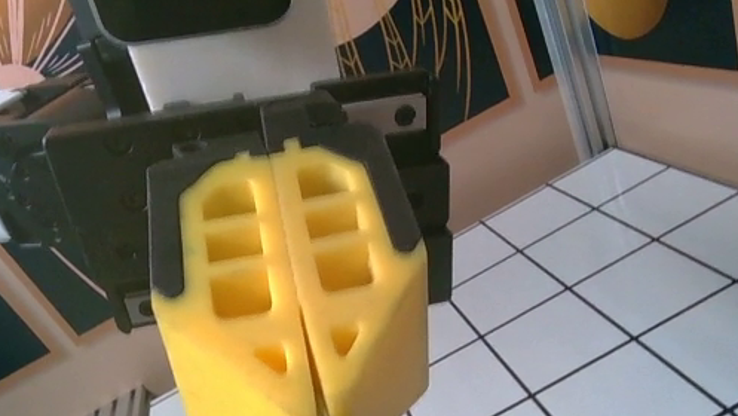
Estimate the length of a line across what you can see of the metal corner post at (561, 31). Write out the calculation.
True size ≈ 5.3 cm
Edge pixels: (545, 36), (589, 25)
Size in the image = √((589 − 545)² + (36 − 25)²) = 45 px
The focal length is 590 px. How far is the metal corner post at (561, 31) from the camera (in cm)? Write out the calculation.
Depth = focal length × true size ÷ size in the image = 590 × 5.3 ÷ 45 = 69.5 cm
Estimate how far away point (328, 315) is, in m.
0.10
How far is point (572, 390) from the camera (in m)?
0.48
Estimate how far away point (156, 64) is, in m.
0.14
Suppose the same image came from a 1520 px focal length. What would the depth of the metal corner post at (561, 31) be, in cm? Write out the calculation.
Depth = focal length × true size ÷ size in the image = 1520 × 5.3 ÷ 45 = 179.0 cm
